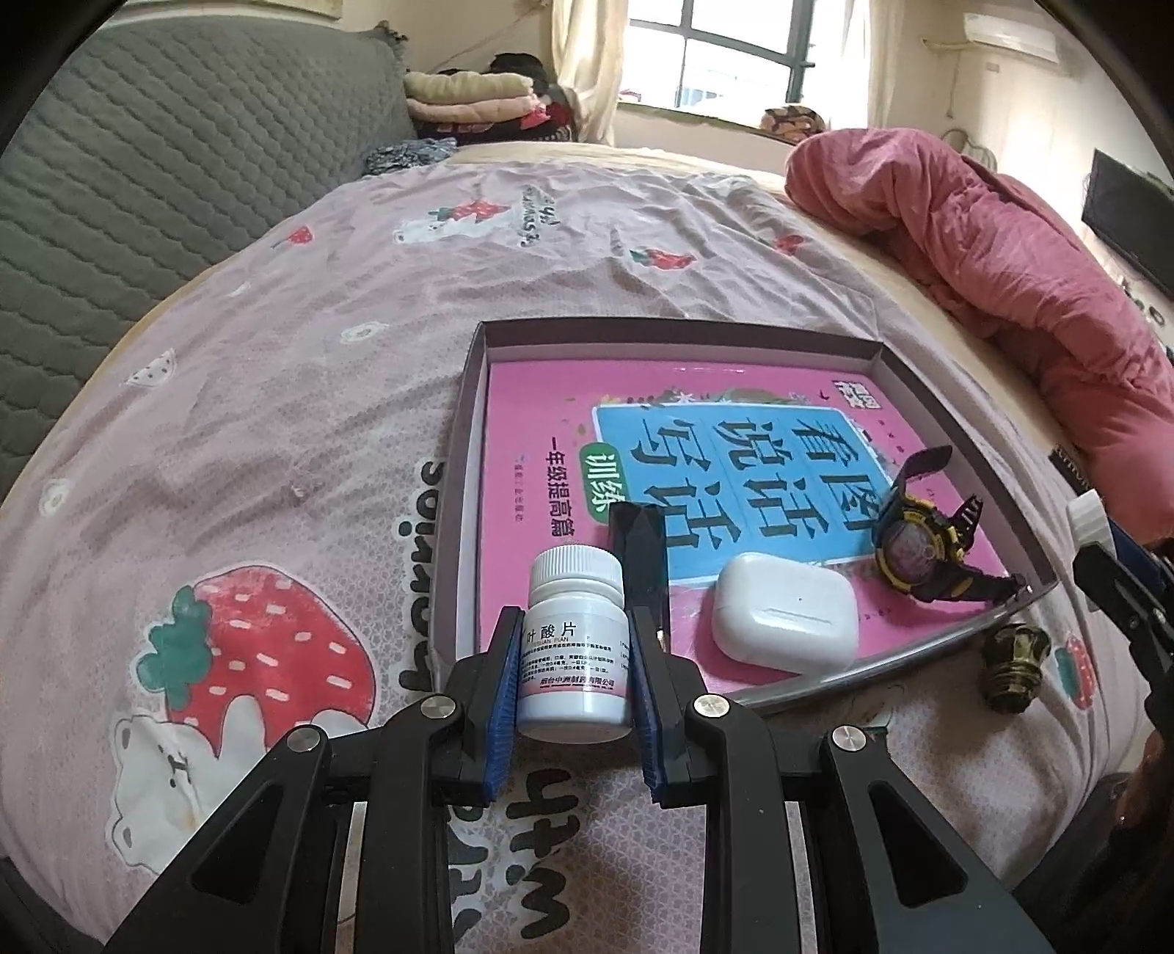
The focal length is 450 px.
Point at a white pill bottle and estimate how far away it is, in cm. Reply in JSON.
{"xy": [574, 646], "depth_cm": 9.5}
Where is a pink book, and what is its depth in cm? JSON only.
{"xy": [529, 412], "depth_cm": 23.9}
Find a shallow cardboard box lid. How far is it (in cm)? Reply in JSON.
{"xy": [470, 441], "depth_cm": 20.5}
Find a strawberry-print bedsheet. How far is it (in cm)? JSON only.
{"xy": [257, 368], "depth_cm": 25.4}
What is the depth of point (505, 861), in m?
0.11
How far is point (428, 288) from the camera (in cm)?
34.5
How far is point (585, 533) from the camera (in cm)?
18.9
